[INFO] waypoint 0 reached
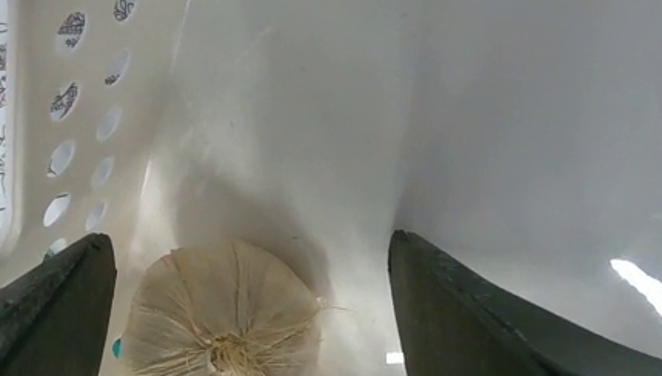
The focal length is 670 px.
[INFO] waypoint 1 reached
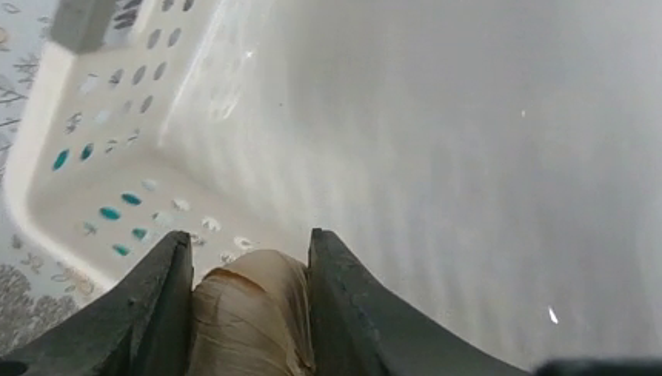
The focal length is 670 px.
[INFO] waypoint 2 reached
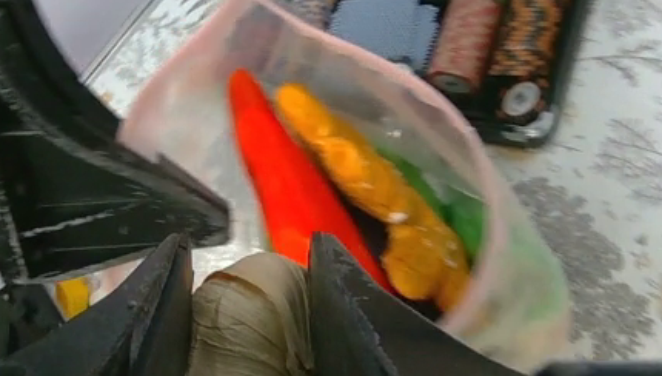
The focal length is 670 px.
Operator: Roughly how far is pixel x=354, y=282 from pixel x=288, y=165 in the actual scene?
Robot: 17.2 centimetres
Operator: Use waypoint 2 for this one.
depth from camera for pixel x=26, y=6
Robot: 21.7 centimetres
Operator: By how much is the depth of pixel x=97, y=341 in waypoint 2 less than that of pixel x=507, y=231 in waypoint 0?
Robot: 6.4 centimetres
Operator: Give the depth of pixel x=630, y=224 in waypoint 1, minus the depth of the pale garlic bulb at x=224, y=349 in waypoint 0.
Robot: 10.6 centimetres
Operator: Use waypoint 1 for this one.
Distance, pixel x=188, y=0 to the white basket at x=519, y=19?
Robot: 11.8 centimetres
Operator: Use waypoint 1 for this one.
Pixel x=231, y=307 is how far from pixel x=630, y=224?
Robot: 17.7 centimetres
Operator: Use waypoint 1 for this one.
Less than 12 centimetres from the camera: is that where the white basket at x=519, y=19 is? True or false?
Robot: False
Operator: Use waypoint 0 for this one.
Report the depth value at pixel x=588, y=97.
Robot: 12.5 centimetres
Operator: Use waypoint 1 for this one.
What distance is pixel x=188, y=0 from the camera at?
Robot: 23.9 centimetres
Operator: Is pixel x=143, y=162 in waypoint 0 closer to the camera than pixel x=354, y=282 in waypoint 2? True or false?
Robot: False
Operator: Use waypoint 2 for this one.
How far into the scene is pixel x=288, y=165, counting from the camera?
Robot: 28.0 centimetres
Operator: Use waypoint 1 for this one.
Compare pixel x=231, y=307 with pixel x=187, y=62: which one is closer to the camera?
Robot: Pixel x=231, y=307
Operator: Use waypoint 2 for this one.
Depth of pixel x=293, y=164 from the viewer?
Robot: 28.1 centimetres
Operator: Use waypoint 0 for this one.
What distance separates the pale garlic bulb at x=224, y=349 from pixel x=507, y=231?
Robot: 6.6 centimetres
